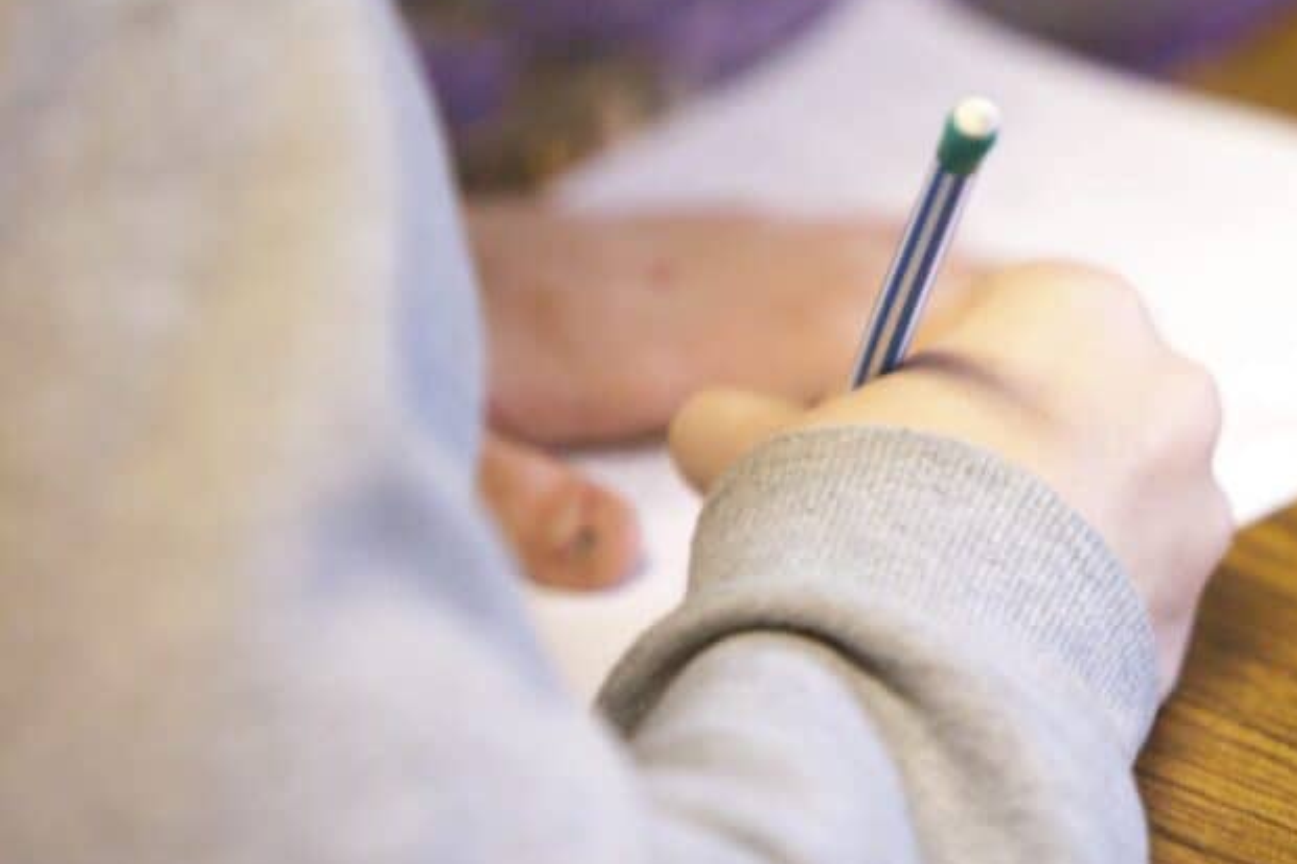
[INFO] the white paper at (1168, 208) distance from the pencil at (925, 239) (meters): 0.21
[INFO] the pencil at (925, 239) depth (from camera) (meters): 0.70
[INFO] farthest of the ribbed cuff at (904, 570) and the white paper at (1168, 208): white paper
